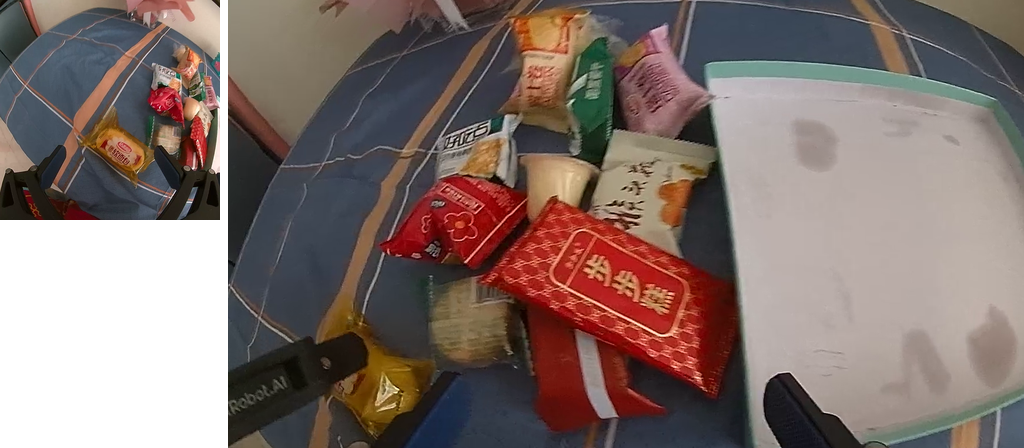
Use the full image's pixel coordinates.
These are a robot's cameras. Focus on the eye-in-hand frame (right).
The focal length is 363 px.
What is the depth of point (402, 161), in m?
0.281
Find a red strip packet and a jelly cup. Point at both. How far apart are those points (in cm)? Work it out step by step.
Red strip packet: at (575, 378), depth ≈ 15.0 cm
Jelly cup: at (558, 181), depth ≈ 19.3 cm
Offset across the image ≈ 9.6 cm
Depth offset = 19.3 - 15.0 = 4.3 cm
Total distance = √(offset across the image² + depth offset²) = √(9.6² + 4.3²) = 10.5 cm
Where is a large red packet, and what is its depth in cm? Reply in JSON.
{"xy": [614, 292], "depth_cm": 15.5}
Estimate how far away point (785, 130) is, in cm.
20.6
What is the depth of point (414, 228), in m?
0.186
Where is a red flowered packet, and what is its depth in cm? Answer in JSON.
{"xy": [457, 231], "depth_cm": 17.5}
